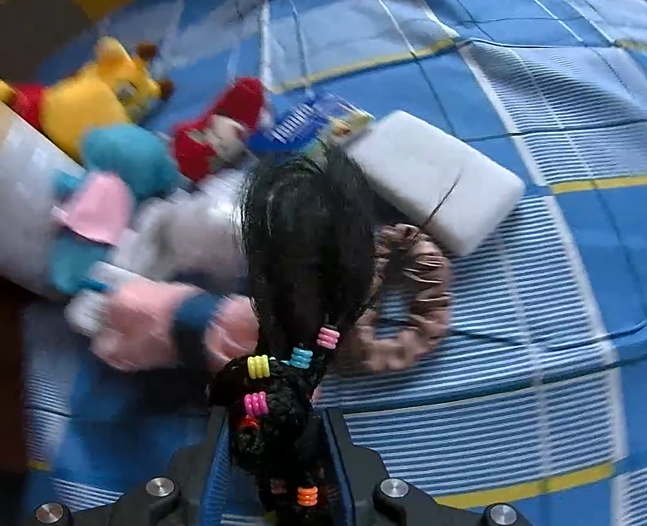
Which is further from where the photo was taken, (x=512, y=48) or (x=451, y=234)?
(x=512, y=48)

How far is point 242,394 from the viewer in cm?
10.6

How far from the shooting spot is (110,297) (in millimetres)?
177

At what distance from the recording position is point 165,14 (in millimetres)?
538

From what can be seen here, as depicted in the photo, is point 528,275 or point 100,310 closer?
point 528,275

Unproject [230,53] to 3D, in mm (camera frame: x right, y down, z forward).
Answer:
(-98, -251, 375)

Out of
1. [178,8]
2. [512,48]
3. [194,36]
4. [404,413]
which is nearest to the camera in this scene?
[404,413]

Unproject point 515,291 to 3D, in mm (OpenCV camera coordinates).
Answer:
(96, 11, 167)

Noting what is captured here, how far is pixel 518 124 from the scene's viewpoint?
0.700 feet

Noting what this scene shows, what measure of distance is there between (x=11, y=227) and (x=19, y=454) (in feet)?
0.624

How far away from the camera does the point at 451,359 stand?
0.528 feet

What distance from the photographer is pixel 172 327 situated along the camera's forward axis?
0.170 m

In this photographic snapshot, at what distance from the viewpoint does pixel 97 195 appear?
0.768 ft

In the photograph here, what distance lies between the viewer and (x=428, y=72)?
25.7 centimetres

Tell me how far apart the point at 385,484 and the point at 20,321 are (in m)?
0.378

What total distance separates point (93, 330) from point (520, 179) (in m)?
0.270

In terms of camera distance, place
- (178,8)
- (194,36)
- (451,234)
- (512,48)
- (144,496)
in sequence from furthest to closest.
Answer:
1. (178,8)
2. (194,36)
3. (512,48)
4. (451,234)
5. (144,496)

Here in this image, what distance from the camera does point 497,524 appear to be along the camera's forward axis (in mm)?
58

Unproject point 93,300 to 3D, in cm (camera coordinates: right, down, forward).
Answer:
(-14.4, 2.0, 19.9)

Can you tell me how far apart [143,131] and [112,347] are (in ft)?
0.607

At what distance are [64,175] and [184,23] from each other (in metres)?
0.435

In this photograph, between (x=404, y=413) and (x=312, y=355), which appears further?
(x=404, y=413)

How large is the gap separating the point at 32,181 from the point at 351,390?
0.263 m
